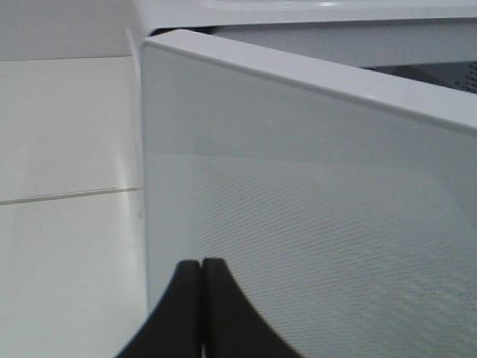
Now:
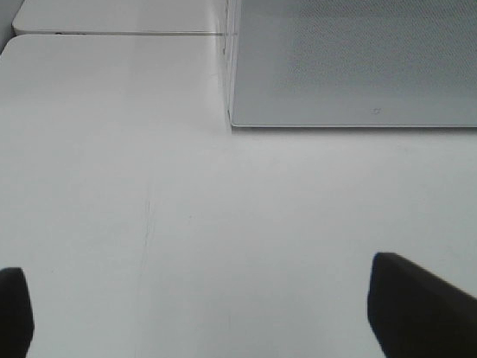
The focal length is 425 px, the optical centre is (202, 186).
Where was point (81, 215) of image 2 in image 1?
out of view
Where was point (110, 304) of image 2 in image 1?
out of view
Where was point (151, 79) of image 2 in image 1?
[40, 267]
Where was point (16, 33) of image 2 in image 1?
out of view
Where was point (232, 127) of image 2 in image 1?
hidden
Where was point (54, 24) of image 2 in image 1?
out of view
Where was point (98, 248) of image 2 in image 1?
out of view
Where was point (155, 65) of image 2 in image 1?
[46, 244]
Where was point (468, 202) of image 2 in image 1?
out of view
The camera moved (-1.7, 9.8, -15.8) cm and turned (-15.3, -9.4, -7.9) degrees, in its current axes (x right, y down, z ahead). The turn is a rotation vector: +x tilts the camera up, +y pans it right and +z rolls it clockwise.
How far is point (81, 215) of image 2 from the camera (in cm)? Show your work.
Same point in image 1: out of view, so can't triangulate
Estimated depth ~ 45.1 cm
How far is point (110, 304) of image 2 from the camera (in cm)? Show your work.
Same point in image 1: out of view, so can't triangulate
Estimated depth ~ 38.4 cm
